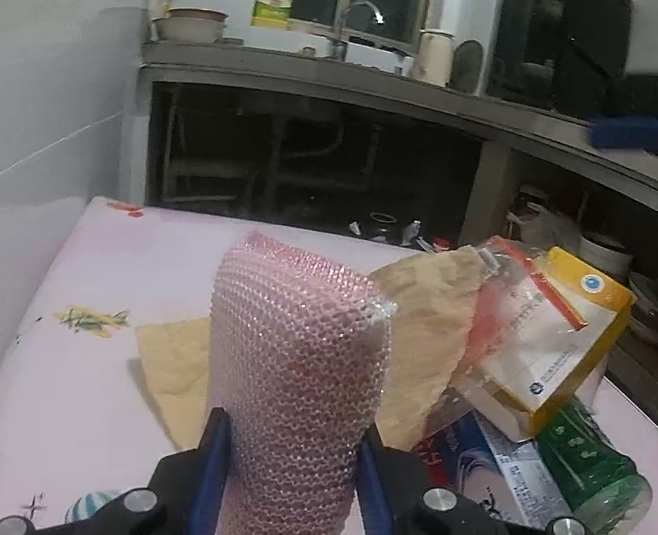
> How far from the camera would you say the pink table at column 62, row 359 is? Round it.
28 cm
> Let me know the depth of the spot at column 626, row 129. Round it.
20 cm
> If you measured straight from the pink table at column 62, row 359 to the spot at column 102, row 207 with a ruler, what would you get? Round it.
39 cm
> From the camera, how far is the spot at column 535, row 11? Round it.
131 cm
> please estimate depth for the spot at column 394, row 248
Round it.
66 cm
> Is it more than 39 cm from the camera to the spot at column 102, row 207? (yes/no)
yes
